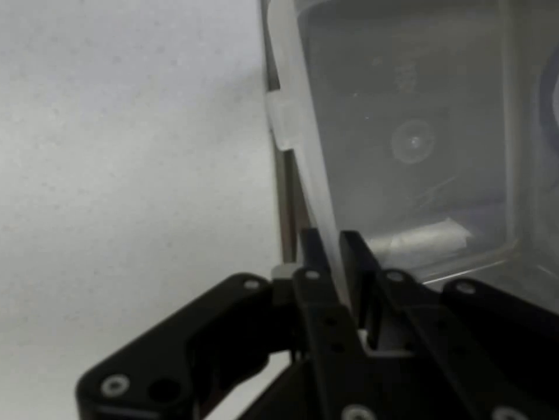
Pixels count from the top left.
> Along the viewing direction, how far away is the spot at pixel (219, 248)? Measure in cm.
Roughly 29.1 centimetres.
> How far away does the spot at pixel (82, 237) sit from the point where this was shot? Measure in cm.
Close to 27.6 centimetres.
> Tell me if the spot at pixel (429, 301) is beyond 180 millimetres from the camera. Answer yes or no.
no
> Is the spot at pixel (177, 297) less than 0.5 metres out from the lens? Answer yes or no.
yes
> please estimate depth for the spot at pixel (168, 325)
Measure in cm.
The spot at pixel (168, 325) sits about 10.1 centimetres away.
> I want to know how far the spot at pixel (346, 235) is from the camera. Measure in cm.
It's 16.4 centimetres away.
